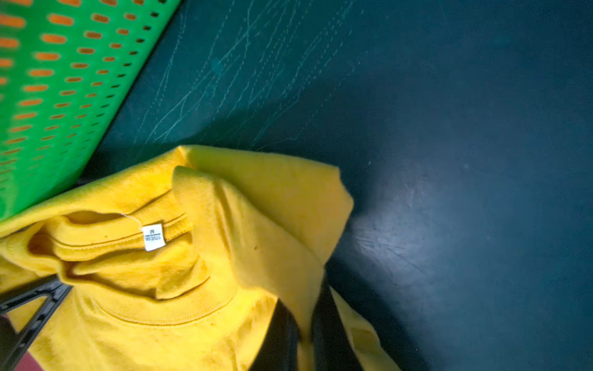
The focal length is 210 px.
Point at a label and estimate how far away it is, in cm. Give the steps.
Pixel: (153, 231)
Opposite edges: (151, 225), (155, 248)
Span in the image = √((155 - 151)² + (248 - 225)²) = 23 px
Real span ≈ 1.7 cm
Depth = focal length · real span / span in the image = 210 · 1.7 / 23 = 15.5 cm
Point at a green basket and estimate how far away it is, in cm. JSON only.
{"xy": [75, 47], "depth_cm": 8.8}
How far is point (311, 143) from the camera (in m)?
0.12
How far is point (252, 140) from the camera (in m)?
0.12
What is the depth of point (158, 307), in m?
0.16
